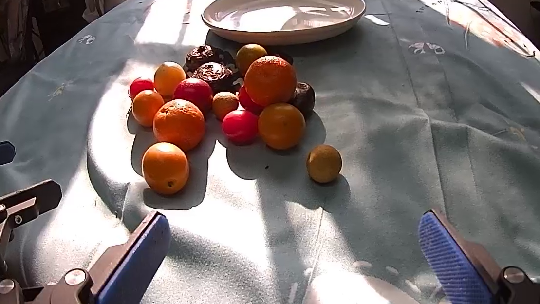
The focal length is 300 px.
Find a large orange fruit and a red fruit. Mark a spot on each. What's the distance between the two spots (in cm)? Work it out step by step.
Large orange fruit: pixel (179, 123), depth ≈ 23.3 cm
Red fruit: pixel (239, 124), depth ≈ 24.9 cm
Difference across the image ≈ 4.8 cm
Depth difference = 24.9 - 23.3 = 1.6 cm
Straight-line distance = √(difference across the image² + depth difference²) = √(4.8² + 1.6²) = 5.1 cm
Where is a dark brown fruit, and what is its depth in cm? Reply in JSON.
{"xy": [304, 98], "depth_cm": 27.3}
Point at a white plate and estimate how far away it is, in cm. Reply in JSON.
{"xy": [274, 12], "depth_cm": 48.8}
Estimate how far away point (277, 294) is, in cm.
13.4
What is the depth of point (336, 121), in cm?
27.0
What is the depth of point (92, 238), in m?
0.168
